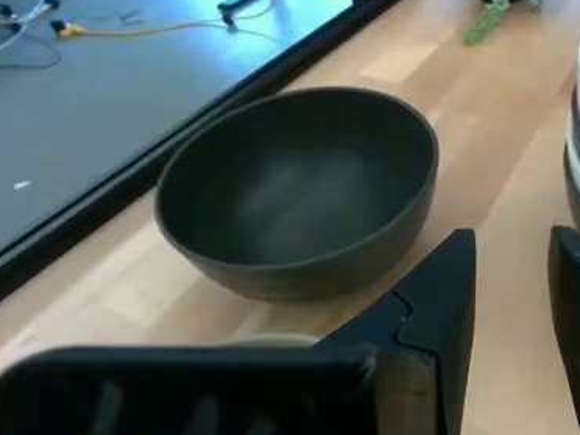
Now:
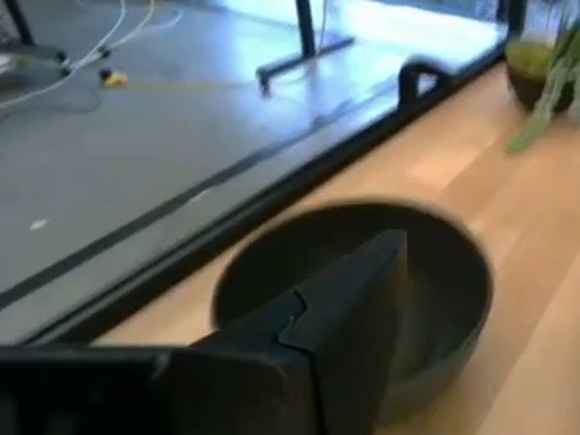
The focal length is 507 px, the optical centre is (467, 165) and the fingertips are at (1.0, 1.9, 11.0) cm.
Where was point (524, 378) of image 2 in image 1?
[483, 243]
